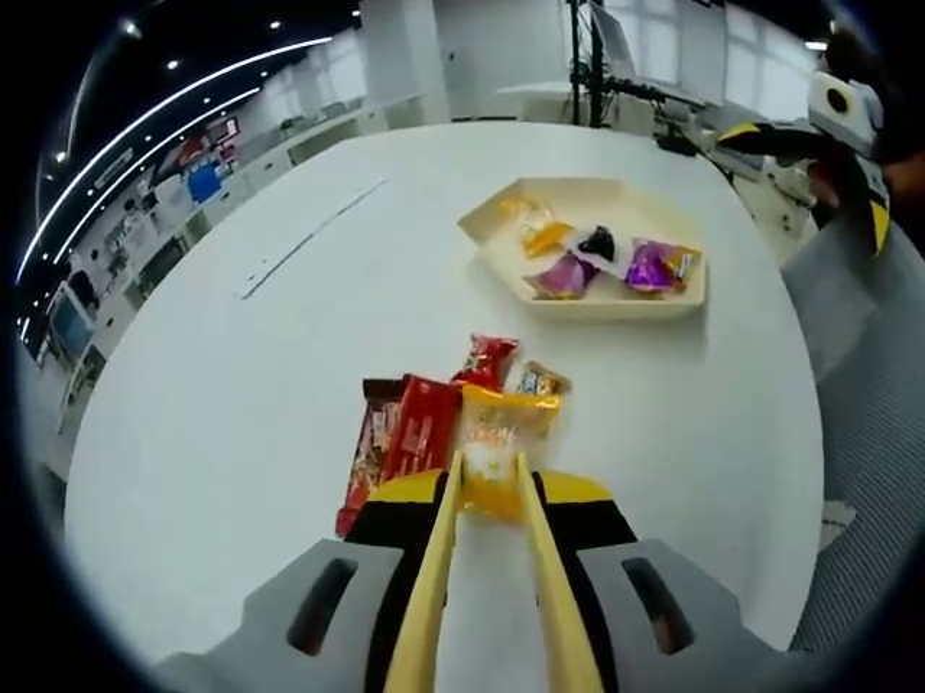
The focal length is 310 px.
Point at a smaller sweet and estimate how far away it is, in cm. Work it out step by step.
Location: (486, 367)
Opposite edges: (468, 355), (507, 370)
Span in pixels = √((507 − 468)² + (370 − 355)²) = 42 px
Physical span ≈ 2.5 cm
Depth = focal length × physical span / span in pixels = 310 × 2.5 / 42 = 18.5 cm
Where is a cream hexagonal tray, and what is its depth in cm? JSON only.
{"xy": [586, 202], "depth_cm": 29.2}
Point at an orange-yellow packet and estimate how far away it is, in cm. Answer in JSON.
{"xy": [502, 425], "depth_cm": 14.8}
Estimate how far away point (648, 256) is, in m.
0.201
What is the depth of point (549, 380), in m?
0.172
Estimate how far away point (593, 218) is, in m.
0.280
